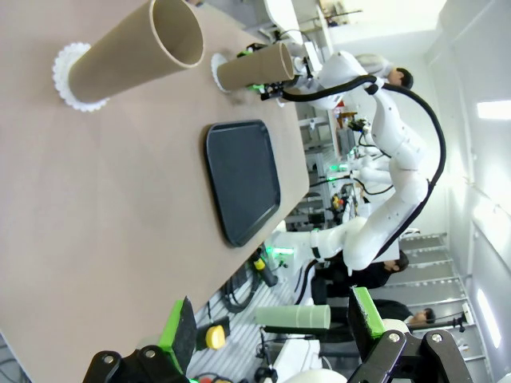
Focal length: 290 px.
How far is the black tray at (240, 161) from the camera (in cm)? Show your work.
Physical size: about 26.1 cm
Opposite edges: (232, 123), (255, 232)
Apparent size = sqrt((255 - 232)^2 + (232 - 123)^2) = 111 px
Distance = focal length * physical size / apparent size = 290 * 26.1 / 111 = 68.2 cm
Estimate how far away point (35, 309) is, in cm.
22.3
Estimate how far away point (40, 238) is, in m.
0.244
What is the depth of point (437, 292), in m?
3.542
